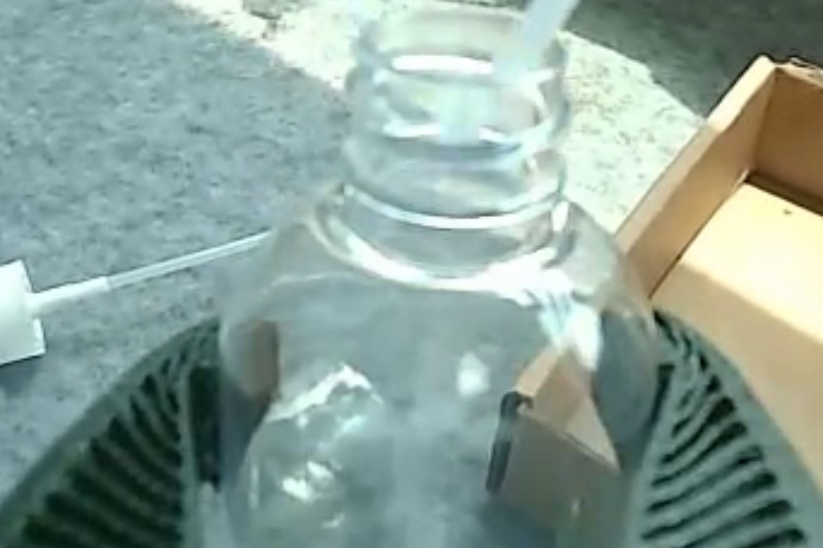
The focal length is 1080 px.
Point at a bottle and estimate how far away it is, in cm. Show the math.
Position in the image: (443, 275)
Edges: (223, 346), (657, 376)
Span in pixels = sqrt((657 - 223)^2 + (376 - 346)^2) = 435 px
Physical span: about 4.4 cm
Depth = focal length * physical span / span in pixels = 1080 * 4.4 / 435 = 10.9 cm
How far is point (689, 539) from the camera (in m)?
0.09
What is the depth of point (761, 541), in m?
0.09
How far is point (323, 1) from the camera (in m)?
0.39
